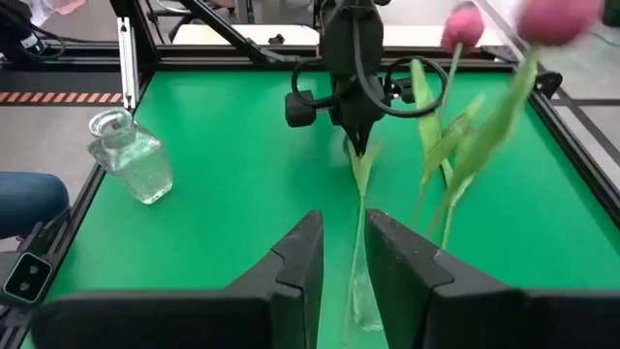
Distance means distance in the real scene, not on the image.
d(point (213,83), point (131,65))	14.3 cm
d(point (576,56), point (37,216))	321.0 cm
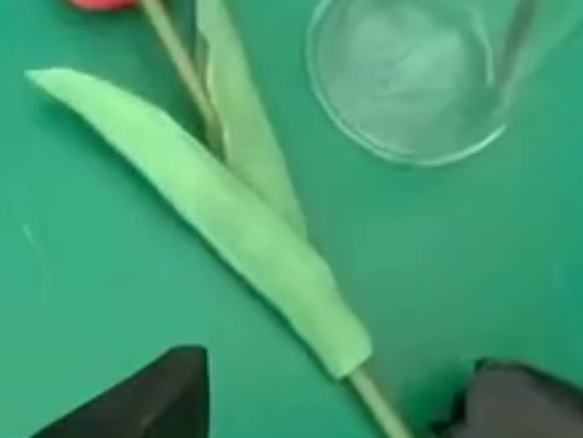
d(point (237,339), point (30,146))	6.6 cm
d(point (347,165), point (471,194))	3.3 cm
